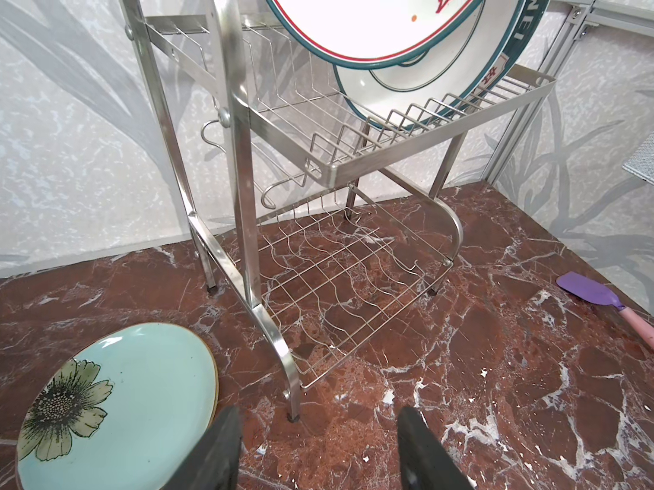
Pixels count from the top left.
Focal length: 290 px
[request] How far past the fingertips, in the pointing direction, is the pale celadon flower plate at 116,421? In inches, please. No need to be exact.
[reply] 6 inches
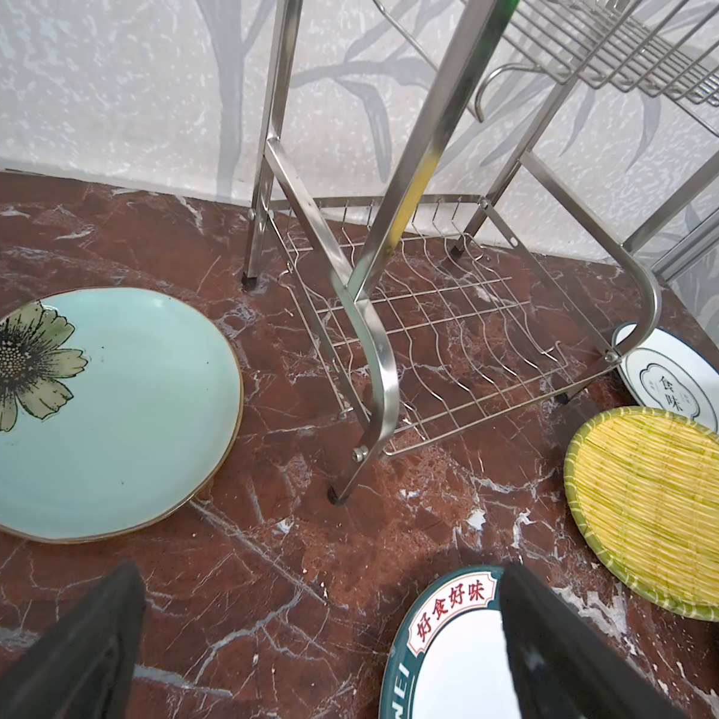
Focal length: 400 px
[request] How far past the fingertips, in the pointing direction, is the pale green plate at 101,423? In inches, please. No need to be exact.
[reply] 8 inches
